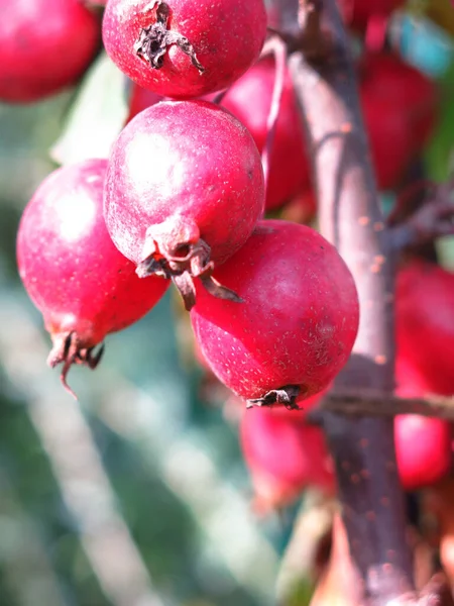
I'm curious how wide the red crabapple fruit at 78,267 is. In mm, please. -> roughly 26 millimetres
Tell me the distance from the camera to the red crabapple fruit at 78,267. In mm, please. -> roughly 146 millimetres
Guess how far the blurred green leaf at 94,114 is from the lens. In mm, please. -> roughly 181 millimetres
